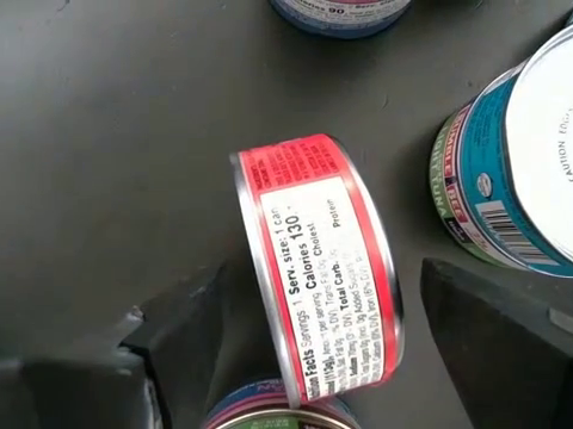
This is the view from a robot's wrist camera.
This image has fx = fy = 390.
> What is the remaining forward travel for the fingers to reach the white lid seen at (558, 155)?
Roughly 2.1 centimeters.
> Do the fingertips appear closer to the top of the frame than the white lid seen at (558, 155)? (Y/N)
N.
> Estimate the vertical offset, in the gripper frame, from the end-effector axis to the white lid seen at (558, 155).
Shift 3.1 centimeters up.
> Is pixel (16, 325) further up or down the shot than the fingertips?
Pixel (16, 325) is further down in the shot.
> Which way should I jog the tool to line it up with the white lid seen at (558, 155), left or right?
Hmm, right.
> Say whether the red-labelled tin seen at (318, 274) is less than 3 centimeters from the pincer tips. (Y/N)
Y.
